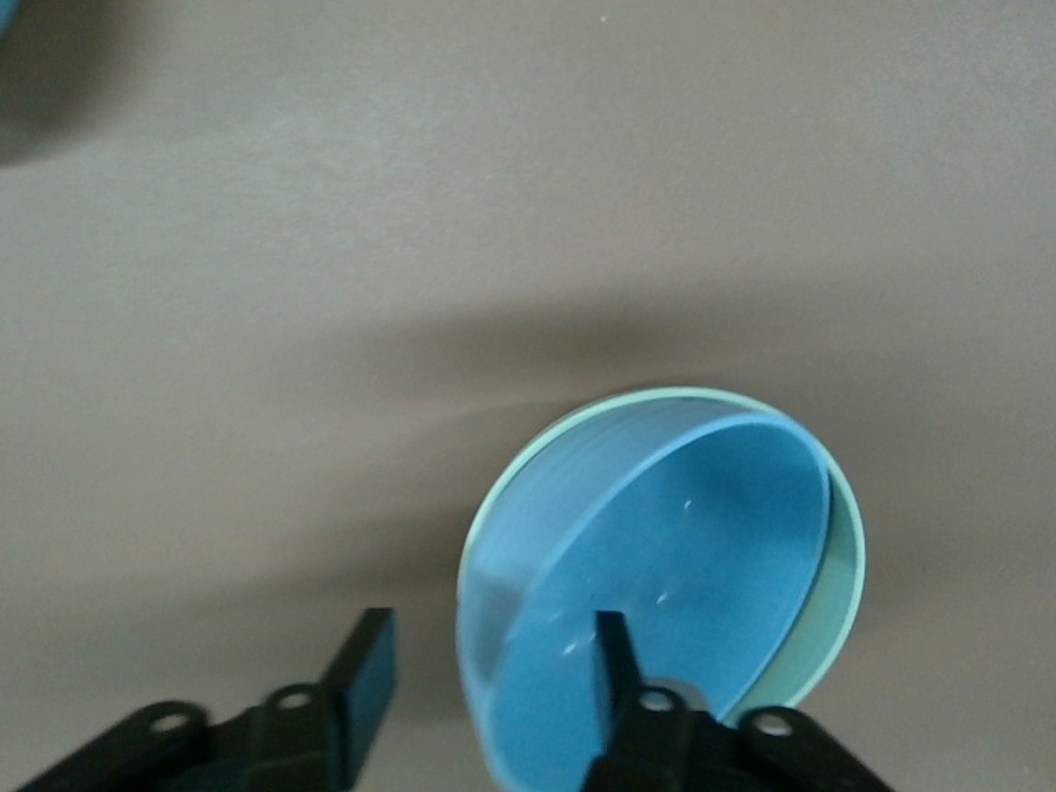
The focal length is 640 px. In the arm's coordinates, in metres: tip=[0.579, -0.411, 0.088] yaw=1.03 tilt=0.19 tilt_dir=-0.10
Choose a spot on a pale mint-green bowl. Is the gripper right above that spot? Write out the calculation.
Pale mint-green bowl: pixel (847, 555)
Where the gripper would land: (491, 598)
Gap right in the image ≈ 0.126 m
Gap up in the image ≈ -0.010 m (measured parallel to the ground, though from here the point appears above the landing spot)
Image right, in the arm's axes = (cos(yaw), sin(yaw)) = (cos(1.03), sin(1.03)) = (0.515, 0.857)
Image up, in the arm's axes = (-sin(yaw), cos(yaw)) = (-0.857, 0.515)
Move = gap right · image right + gap up · image up = 0.126 · (0.515, 0.857) + (-0.010) · (-0.857, 0.515) = (0.073, 0.103) m
Goal = tip + move = (0.579, -0.411) + (0.073, 0.103) = (0.652, -0.308) m
Length of the move = √(0.073² + 0.103²) = 0.126 m
Lined up (within 0.02 m)? 0.126 ≥ 0.02, so no
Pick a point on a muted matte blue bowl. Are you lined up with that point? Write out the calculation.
Muted matte blue bowl: pixel (667, 601)
Where the gripper would land: (491, 598)
Gap right in the image ≈ 0.070 m
Gap up in the image ≈ -0.043 m
Image right, in the arm's axes = (cos(yaw), sin(yaw)) = (cos(1.03), sin(1.03)) = (0.515, 0.857)
Image up, in the arm's axes = (-sin(yaw), cos(yaw)) = (-0.857, 0.515)
Move = gap right · image right + gap up · image up = 0.070 · (0.515, 0.857) + (-0.043) · (-0.857, 0.515) = (0.073, 0.038) m
Goal = tip + move = (0.579, -0.411) + (0.073, 0.038) = (0.652, -0.373) m
Length of the move = √(0.073² + 0.038²) = 0.082 m
Lined up (within 0.02 m)? 0.082 ≥ 0.02, so no
